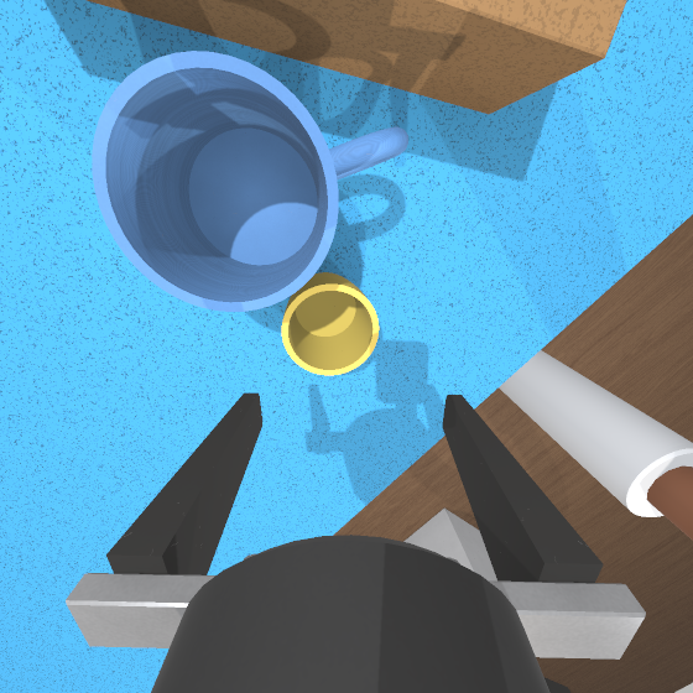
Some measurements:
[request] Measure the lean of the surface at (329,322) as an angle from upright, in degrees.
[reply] Around 90°.
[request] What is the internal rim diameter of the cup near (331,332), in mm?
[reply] Around 47 mm.
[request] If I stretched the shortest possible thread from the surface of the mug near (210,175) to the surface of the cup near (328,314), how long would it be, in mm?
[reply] Around 9 mm.
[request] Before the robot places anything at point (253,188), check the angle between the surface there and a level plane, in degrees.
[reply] Around 0°.
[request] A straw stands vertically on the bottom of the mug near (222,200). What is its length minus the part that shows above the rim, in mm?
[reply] Around 86 mm.
